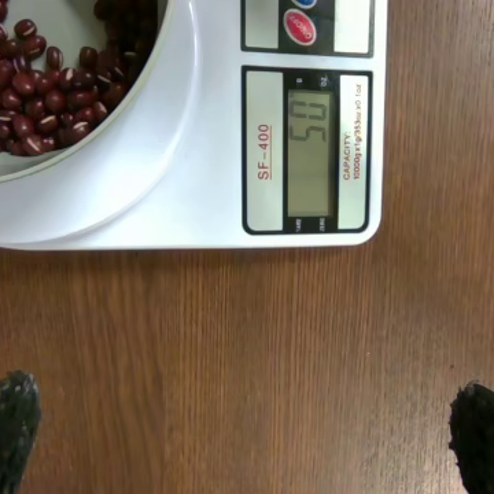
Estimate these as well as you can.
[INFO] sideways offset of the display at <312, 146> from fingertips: 25 millimeters to the right.
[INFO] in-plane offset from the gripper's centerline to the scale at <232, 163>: 8 millimeters to the left, 23 millimeters up.
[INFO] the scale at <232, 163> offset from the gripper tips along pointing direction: 109 millimeters.
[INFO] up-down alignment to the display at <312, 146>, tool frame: 28 millimeters up.
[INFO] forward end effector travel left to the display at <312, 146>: 118 millimeters.
